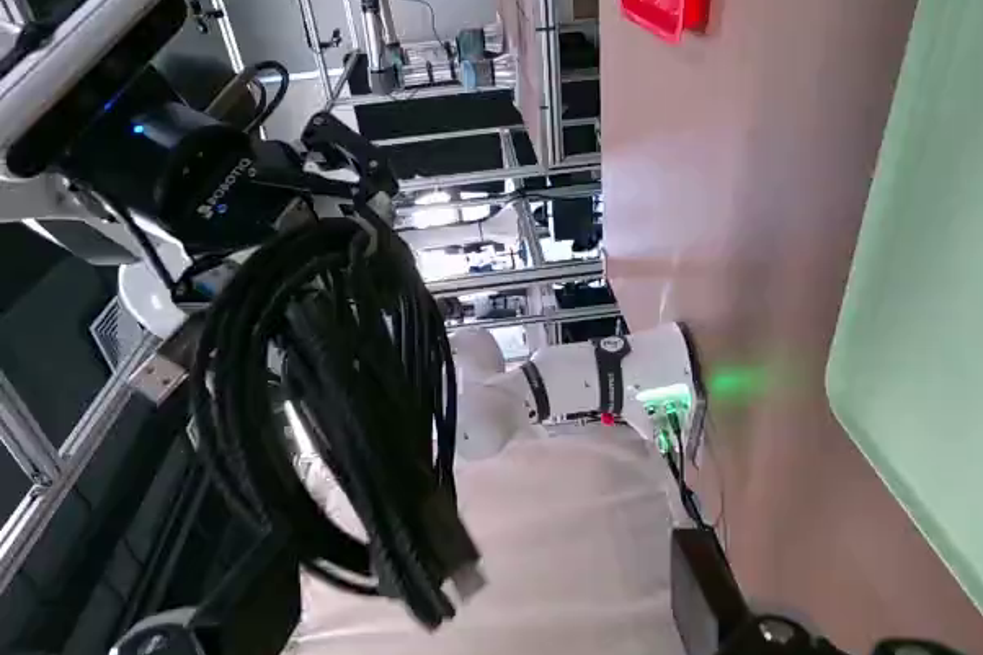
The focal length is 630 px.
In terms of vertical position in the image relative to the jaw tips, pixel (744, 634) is further down.
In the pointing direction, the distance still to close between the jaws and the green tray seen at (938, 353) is 27 centimeters.
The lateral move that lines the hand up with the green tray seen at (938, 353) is 28 centimeters right.
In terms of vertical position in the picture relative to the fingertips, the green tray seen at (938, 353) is further up.
